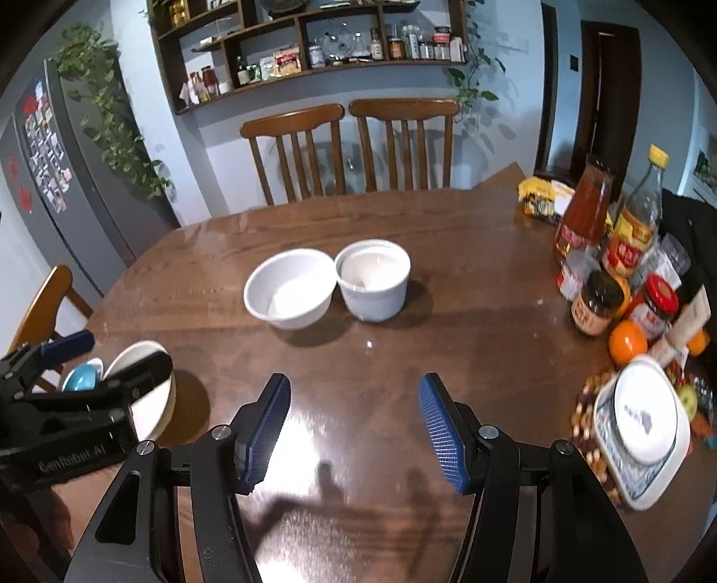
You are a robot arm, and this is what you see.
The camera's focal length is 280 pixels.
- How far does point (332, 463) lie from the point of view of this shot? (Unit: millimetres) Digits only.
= 221
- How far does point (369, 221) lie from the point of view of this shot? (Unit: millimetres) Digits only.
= 466
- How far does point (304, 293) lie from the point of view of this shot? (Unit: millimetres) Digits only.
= 360
